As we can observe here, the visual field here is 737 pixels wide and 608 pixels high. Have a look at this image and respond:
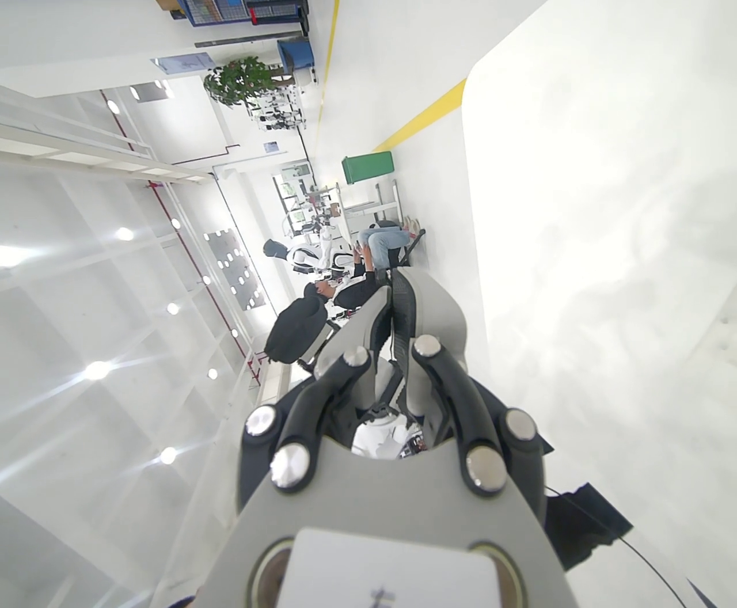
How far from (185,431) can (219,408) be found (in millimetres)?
885

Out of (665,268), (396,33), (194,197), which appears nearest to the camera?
(665,268)

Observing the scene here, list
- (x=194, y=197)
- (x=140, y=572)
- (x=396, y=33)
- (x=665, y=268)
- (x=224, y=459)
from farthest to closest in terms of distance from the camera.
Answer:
(x=194, y=197) > (x=224, y=459) > (x=140, y=572) > (x=396, y=33) > (x=665, y=268)

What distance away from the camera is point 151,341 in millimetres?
4577

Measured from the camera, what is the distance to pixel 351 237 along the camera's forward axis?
109.77 inches

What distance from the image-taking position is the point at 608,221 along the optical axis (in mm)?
242

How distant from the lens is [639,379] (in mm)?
257

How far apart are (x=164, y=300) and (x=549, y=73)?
673.3 centimetres

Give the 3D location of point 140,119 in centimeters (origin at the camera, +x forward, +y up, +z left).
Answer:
(541.9, 348.5, 527.6)

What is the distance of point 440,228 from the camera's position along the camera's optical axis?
201.9 centimetres

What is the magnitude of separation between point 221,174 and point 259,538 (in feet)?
25.177

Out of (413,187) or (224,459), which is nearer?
(413,187)

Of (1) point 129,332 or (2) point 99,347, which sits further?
(1) point 129,332

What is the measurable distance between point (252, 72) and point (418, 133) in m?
4.371

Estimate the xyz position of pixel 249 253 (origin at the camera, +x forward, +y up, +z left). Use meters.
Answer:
(6.547, 0.791, 3.628)

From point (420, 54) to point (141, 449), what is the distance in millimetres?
6056

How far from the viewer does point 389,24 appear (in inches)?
73.23

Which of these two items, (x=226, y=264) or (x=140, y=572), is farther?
(x=226, y=264)

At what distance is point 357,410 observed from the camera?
8.8 cm

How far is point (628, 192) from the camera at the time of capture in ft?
0.725

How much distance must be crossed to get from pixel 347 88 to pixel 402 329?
4055 millimetres

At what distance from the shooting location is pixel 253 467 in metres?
0.062

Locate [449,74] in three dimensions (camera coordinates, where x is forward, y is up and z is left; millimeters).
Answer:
(1402, 1148, -324)
